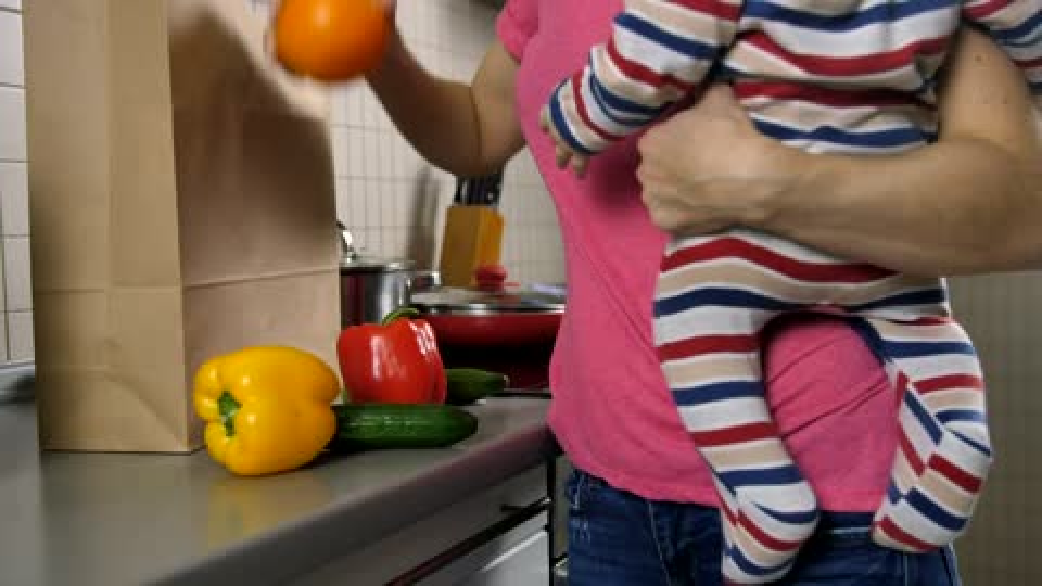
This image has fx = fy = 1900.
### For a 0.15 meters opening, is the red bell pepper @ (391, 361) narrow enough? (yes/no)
Yes

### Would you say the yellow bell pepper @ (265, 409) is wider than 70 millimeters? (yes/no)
Yes

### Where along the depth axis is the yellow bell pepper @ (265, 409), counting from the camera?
Estimated at 135.5 centimeters.

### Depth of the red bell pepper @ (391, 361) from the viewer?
It's about 152.8 centimeters away.

